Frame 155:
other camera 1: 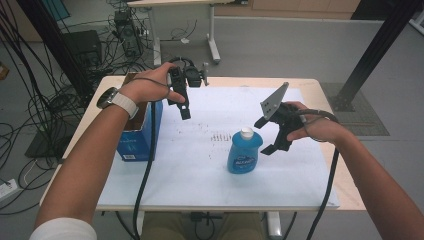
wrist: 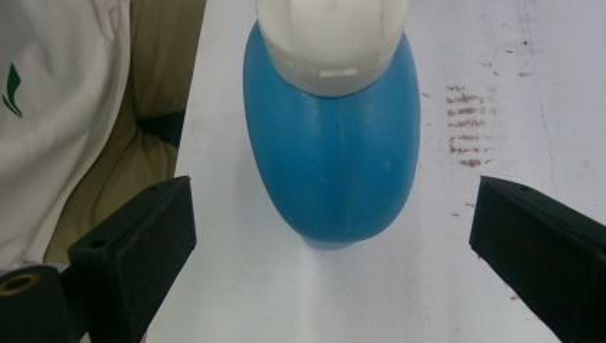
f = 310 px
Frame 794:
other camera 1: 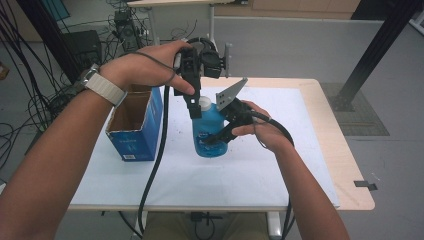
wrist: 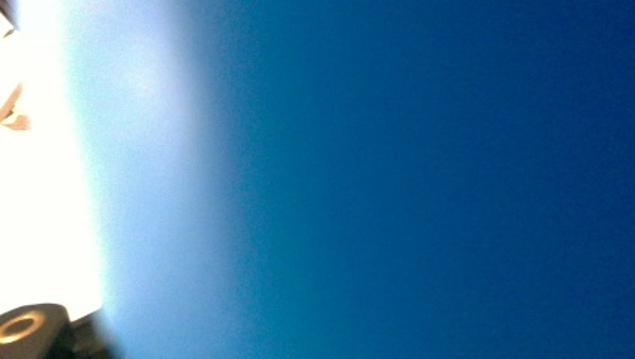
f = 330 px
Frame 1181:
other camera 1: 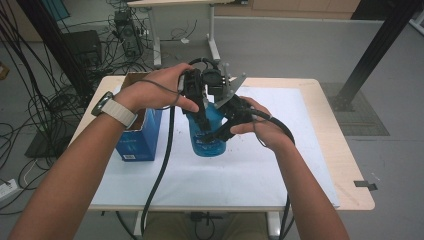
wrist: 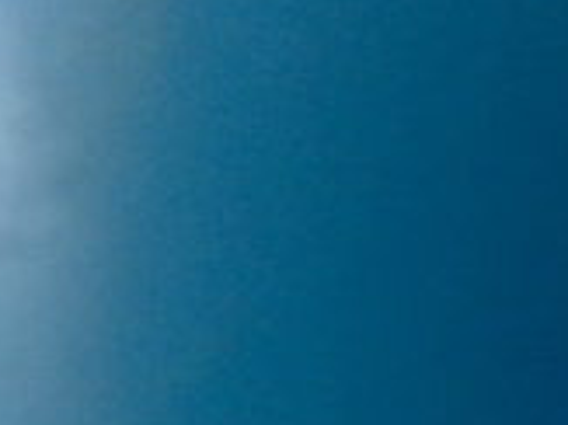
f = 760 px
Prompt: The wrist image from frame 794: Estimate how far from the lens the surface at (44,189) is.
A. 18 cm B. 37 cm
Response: B

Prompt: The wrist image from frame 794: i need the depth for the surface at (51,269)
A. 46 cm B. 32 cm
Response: B

